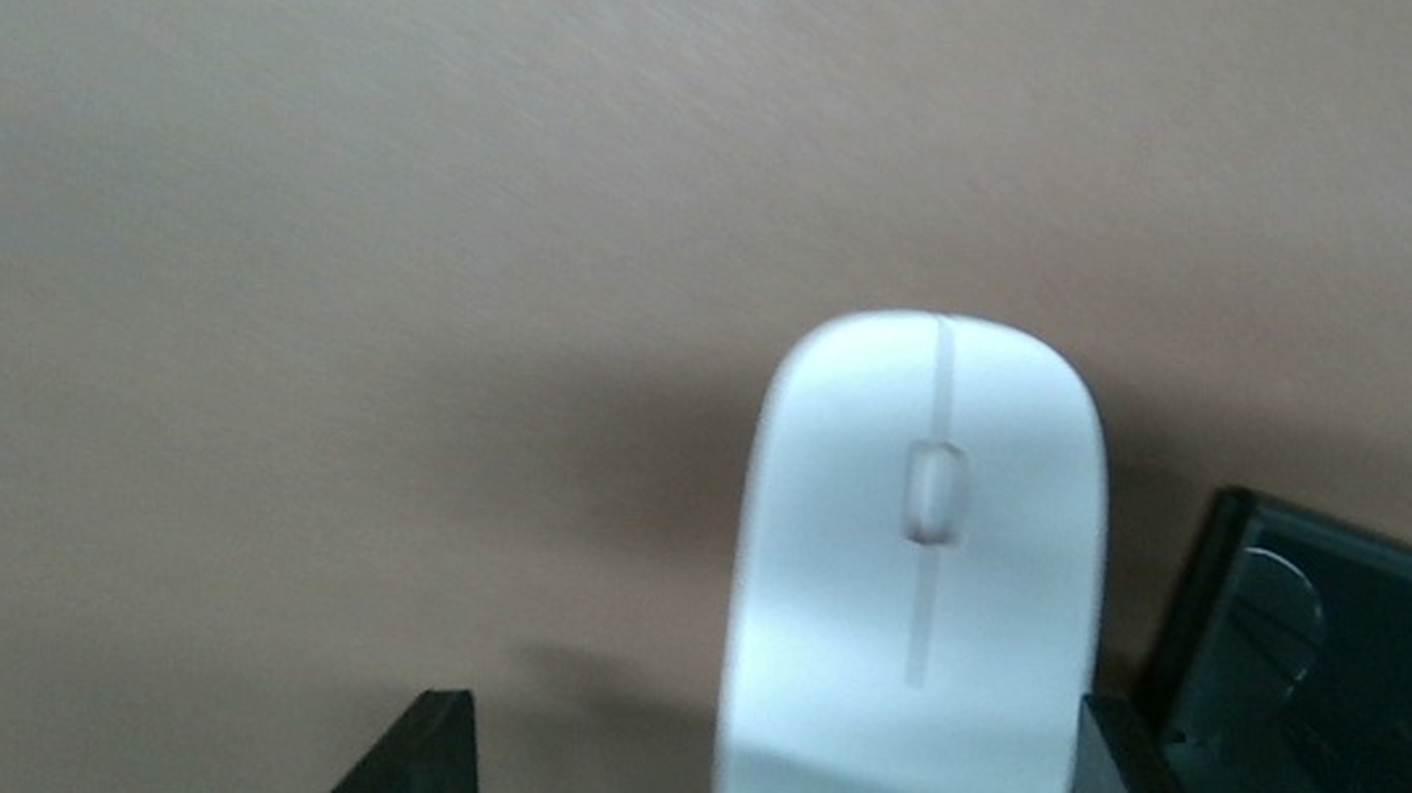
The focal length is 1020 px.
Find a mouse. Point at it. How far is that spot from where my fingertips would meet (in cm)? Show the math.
Where the fingertips would meet: at (779, 718), depth ≈ 16.4 cm
Mouse: at (925, 504), depth ≈ 16.3 cm
Forward = object depth − fingertip depth = 16.3 − 16.4 = -0.1 cm
Right of the fingertips ≈ 2.3 cm
Down from the fingertips ≈ -3.5 cm
Straight-line distance = √(forward² + right² + down²) = √((-0.1)² + 2.3² + (-3.5)²) = 4.2 cm
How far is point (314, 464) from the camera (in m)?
0.175
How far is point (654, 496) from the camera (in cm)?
17.9
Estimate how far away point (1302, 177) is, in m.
0.176
